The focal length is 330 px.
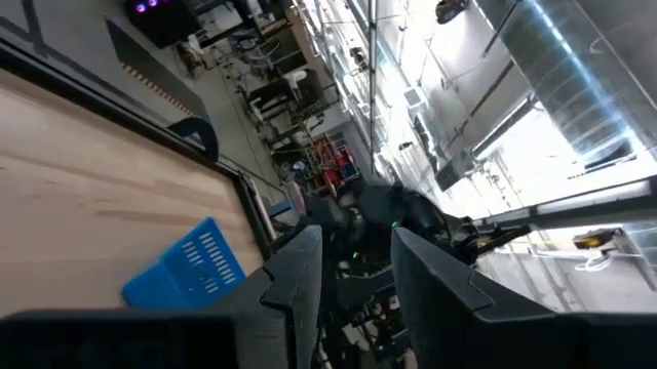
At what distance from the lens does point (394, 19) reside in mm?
4334

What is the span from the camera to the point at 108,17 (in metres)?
2.389

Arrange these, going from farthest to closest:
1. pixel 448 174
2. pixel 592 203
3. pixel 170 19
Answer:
pixel 448 174
pixel 170 19
pixel 592 203

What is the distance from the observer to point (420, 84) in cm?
453.4

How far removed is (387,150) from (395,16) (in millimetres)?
1742

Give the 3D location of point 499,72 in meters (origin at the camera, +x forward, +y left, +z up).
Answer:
(3.137, -1.602, 1.096)

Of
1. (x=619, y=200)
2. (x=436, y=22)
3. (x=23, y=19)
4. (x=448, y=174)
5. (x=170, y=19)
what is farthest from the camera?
(x=448, y=174)

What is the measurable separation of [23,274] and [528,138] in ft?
11.780

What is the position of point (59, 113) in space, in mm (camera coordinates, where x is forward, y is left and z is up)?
(343, 283, 78)

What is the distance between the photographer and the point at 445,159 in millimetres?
4544

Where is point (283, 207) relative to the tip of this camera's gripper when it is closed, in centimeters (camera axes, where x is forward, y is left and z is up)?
(162.4, 25.4, -8.5)

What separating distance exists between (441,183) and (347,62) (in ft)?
6.969

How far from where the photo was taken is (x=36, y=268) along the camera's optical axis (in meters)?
0.246

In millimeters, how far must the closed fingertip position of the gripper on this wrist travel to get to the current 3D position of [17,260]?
269

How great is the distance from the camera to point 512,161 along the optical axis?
11.200ft

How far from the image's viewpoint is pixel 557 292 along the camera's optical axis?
3498 millimetres

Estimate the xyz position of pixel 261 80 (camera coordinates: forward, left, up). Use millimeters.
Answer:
(4349, 910, 1404)

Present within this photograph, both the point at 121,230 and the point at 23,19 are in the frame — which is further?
the point at 23,19

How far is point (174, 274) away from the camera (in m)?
0.407

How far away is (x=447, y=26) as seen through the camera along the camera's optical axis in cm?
356.9

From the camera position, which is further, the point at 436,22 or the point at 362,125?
the point at 362,125

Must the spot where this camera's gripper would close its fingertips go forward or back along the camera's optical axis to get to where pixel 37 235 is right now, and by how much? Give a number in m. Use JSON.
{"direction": "forward", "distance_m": 0.150}

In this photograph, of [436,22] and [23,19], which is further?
[436,22]

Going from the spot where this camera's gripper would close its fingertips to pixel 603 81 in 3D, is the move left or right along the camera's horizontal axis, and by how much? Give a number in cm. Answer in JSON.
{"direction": "right", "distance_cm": 156.9}

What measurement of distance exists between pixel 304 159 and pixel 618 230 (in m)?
3.336

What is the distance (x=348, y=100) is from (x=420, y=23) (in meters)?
1.310

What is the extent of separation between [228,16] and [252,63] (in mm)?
682
